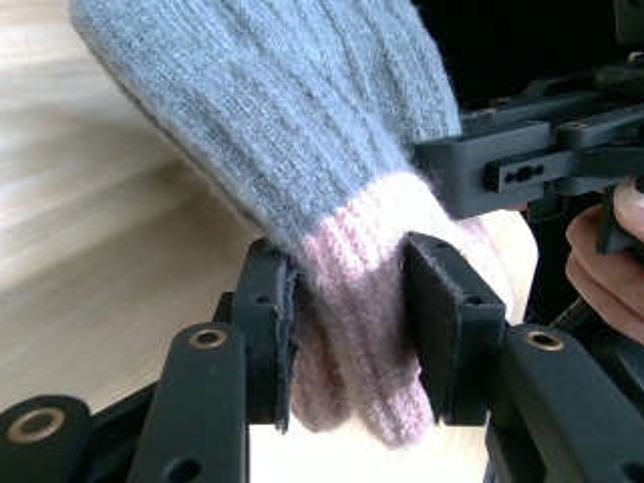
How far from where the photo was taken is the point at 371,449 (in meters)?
0.184

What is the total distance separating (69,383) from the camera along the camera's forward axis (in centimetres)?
12.0

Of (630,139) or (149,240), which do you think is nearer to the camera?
(630,139)

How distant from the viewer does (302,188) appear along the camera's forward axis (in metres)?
0.083

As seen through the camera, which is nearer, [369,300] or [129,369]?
[369,300]

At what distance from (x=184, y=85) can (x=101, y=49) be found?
0.017 meters

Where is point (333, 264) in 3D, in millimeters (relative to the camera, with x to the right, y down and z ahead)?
(2, 4, 81)

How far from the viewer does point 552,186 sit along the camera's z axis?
136 mm

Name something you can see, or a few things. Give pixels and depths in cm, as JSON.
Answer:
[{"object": "pink cuff", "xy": [357, 302], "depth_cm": 8.2}]

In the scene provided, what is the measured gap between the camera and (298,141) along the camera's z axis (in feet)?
0.280

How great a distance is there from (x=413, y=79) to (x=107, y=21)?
9.0 cm

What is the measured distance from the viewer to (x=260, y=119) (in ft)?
0.275

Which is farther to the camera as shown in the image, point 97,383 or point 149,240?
point 149,240

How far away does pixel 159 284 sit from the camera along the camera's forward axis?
5.87 inches

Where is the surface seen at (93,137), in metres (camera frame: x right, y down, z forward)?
(-0.082, -0.037, 0.153)

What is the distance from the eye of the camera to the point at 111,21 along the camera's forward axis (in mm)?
79

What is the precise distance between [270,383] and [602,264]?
0.573 ft

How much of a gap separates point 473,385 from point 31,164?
142 mm
